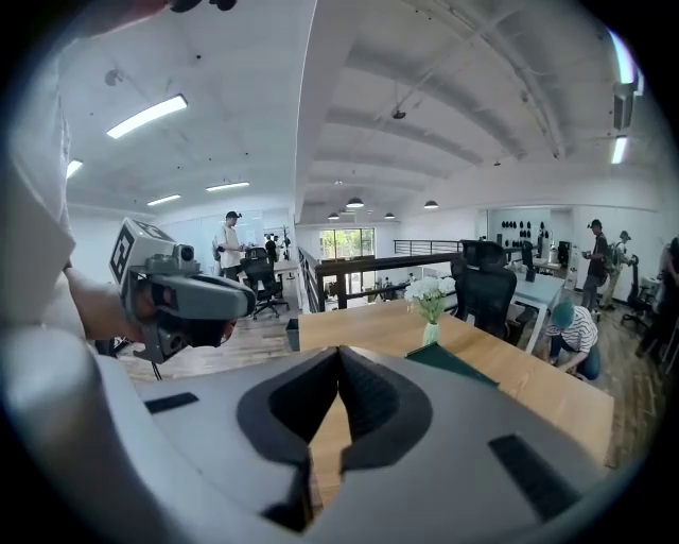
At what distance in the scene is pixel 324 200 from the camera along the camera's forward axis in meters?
5.810

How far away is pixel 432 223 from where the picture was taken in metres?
6.064

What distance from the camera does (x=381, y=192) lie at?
20.113 feet

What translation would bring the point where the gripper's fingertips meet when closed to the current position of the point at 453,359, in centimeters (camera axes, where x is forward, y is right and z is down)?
(27.3, 34.9, 21.4)

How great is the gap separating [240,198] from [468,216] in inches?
313.90

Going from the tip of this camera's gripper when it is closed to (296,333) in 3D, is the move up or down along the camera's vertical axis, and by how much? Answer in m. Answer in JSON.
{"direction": "down", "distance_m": 0.607}

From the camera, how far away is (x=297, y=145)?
132.6cm

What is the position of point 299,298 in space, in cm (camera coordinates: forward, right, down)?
(282.7, -70.0, 50.7)

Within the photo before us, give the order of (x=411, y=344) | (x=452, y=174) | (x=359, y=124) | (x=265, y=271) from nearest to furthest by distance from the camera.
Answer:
(x=411, y=344), (x=265, y=271), (x=359, y=124), (x=452, y=174)

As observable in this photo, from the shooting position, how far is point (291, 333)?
1.587 meters

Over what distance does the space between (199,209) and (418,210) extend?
8.507 metres

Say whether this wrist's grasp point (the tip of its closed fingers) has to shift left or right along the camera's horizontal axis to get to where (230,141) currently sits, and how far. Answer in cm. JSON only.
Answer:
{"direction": "left", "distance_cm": 248.1}

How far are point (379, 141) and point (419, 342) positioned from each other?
15.135 feet

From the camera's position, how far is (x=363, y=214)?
642.3 cm

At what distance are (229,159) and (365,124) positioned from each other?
3643 millimetres

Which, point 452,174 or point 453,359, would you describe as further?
point 452,174

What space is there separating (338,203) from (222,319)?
21.417ft

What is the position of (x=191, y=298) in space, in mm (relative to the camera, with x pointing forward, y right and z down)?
(110, -128, 24)

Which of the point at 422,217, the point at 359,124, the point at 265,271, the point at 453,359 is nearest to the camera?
the point at 453,359

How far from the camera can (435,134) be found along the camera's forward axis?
285.5 centimetres

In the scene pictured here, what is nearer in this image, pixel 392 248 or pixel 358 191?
pixel 358 191

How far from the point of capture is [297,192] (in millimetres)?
2977

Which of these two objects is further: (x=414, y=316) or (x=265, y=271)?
(x=265, y=271)

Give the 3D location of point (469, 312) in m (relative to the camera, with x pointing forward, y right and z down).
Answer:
(0.939, 0.937, 0.307)

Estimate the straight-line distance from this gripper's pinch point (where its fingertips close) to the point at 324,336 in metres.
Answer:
0.637

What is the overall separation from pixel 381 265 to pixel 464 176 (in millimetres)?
6169

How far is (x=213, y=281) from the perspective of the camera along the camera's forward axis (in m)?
0.170
